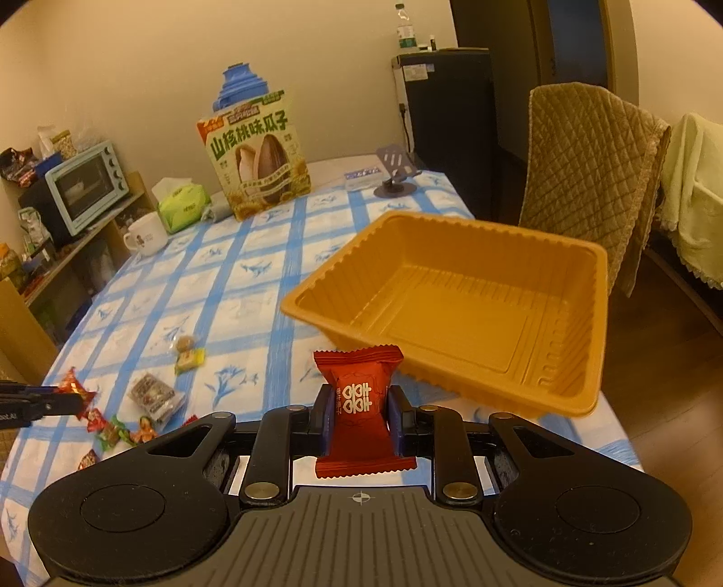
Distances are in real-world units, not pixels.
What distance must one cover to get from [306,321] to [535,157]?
82.5cm

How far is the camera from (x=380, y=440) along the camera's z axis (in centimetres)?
12.7

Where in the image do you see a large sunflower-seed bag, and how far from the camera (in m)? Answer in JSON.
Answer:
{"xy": [258, 158], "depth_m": 0.630}

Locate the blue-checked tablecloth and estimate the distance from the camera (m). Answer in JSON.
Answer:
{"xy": [253, 289], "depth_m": 0.462}

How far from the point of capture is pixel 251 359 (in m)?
0.353

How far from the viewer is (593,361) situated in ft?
0.634

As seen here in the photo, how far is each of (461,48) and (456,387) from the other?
41.60 inches

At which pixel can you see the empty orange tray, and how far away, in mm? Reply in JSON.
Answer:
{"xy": [583, 348], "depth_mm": 218}

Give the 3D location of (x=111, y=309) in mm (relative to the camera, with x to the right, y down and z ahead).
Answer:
(-487, -5, 530)

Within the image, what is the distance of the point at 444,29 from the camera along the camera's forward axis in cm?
92.3

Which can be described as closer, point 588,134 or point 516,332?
point 516,332

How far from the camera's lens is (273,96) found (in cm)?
56.9

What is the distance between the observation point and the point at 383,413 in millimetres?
130

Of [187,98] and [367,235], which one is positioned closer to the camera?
[367,235]

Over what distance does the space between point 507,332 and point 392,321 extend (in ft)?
0.397

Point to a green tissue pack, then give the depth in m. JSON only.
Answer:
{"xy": [183, 208], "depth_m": 0.741}

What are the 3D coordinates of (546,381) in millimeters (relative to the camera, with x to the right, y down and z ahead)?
(163, 61, 261)

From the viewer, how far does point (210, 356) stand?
14.52 inches

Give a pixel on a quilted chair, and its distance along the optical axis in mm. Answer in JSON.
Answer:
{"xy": [588, 181], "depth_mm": 604}

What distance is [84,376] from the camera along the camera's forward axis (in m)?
0.389

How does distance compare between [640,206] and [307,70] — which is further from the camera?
[307,70]

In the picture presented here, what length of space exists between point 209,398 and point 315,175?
2.244 ft

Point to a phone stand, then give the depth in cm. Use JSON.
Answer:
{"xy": [396, 176], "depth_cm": 58.6}
